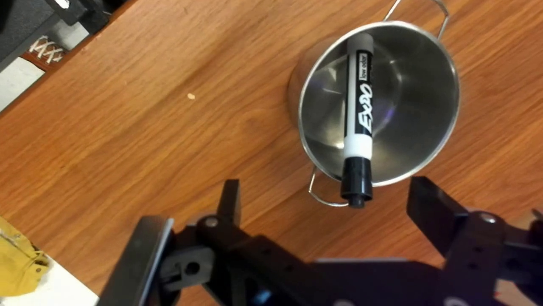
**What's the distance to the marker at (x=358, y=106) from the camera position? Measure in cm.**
18.4 cm

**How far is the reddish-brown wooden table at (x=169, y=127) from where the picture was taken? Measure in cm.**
24.3 cm

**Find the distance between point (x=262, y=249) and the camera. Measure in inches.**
3.6 in

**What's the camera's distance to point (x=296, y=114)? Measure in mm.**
181 mm

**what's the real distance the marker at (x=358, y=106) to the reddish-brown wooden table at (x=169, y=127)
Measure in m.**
0.143 m

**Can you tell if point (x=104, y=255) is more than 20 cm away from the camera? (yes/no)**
Yes

